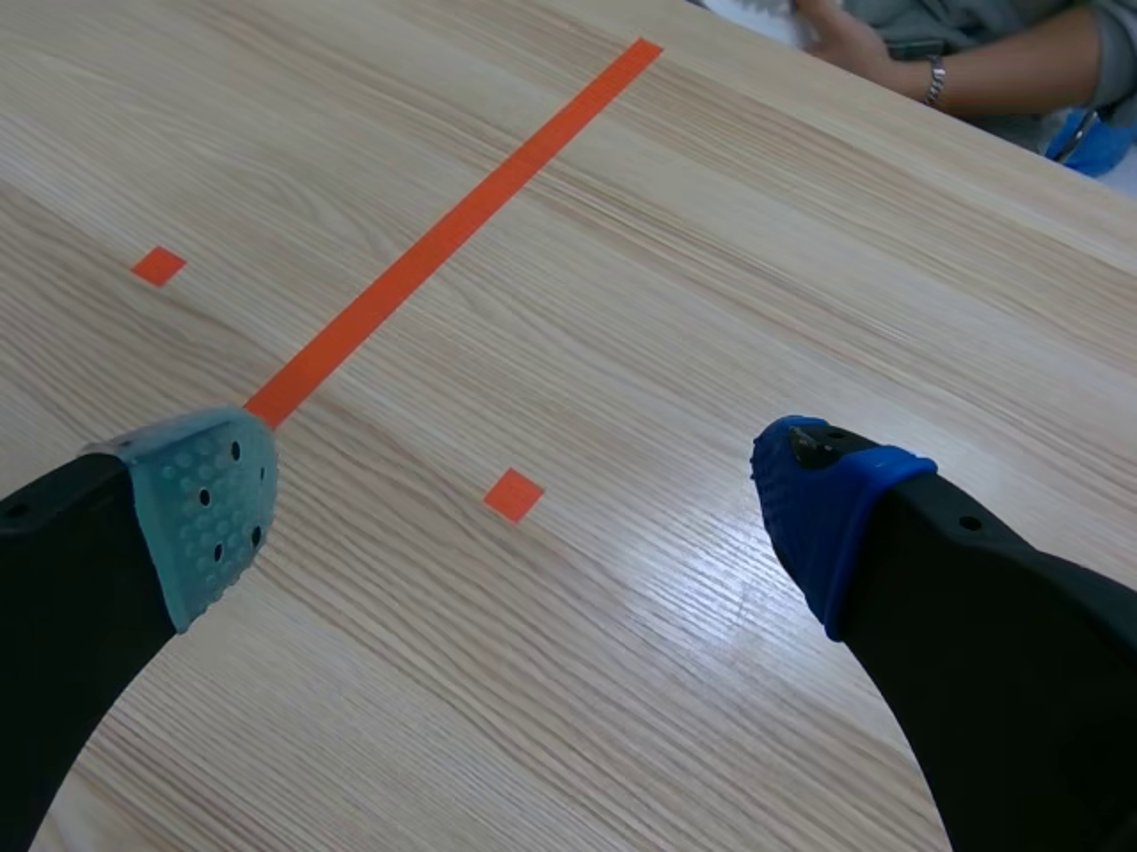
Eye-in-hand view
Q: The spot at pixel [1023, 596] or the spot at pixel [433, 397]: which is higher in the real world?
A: Of the spot at pixel [1023, 596] and the spot at pixel [433, 397], the spot at pixel [1023, 596] is higher.
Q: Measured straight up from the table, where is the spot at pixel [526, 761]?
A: Measured up from the table, the spot at pixel [526, 761] is at 0.0 centimeters.
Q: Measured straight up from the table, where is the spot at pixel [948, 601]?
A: Measured up from the table, the spot at pixel [948, 601] is at 21.5 centimeters.
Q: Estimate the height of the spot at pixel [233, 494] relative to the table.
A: Measured up from the table, the spot at pixel [233, 494] is at 18.8 centimeters.
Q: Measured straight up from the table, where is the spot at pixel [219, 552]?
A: Measured up from the table, the spot at pixel [219, 552] is at 18.5 centimeters.
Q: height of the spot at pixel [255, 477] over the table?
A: The spot at pixel [255, 477] is 18.5 centimeters above the table.
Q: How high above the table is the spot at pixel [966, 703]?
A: Measured up from the table, the spot at pixel [966, 703] is at 21.2 centimeters.
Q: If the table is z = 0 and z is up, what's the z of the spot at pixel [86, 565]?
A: Relative to the table, the height of the spot at pixel [86, 565] is 20.6 centimeters.
